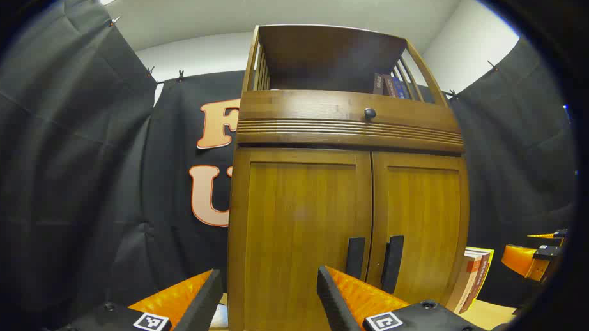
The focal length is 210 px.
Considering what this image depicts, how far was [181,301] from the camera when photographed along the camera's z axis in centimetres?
7.7

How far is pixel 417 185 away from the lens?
38.0cm

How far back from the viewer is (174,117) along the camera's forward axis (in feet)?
3.287

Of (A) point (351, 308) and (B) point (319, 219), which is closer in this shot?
(A) point (351, 308)

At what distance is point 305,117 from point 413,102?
0.297 m

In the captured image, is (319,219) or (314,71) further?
(314,71)

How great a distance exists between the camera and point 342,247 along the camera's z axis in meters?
0.366

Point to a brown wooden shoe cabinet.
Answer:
[345, 226]

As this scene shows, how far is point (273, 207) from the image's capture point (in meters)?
0.386

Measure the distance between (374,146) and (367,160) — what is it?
4.1 cm

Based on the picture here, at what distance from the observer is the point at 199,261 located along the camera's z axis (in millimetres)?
819

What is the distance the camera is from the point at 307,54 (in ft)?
2.530

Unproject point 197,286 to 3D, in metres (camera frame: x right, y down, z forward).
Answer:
(-0.062, 0.091, 0.102)

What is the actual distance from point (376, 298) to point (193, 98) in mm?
1267

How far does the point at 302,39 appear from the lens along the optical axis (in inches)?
27.09

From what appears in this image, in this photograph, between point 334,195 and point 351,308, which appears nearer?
point 351,308

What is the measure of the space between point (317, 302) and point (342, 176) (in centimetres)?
30.5

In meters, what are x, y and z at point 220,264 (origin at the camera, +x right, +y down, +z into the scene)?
(-0.335, 0.529, 0.810)

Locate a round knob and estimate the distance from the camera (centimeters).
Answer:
(370, 113), 41.4 centimeters
